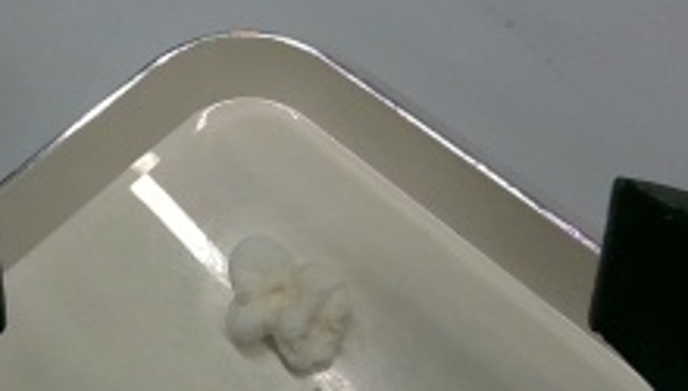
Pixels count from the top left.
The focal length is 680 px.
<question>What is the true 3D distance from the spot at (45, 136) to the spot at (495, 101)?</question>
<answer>~11.6 cm</answer>
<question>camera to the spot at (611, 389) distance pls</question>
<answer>~14.1 cm</answer>
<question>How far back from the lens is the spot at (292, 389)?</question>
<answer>~14.0 cm</answer>
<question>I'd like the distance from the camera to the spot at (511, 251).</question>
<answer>~14.8 cm</answer>
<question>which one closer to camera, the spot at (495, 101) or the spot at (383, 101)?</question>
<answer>the spot at (383, 101)</answer>
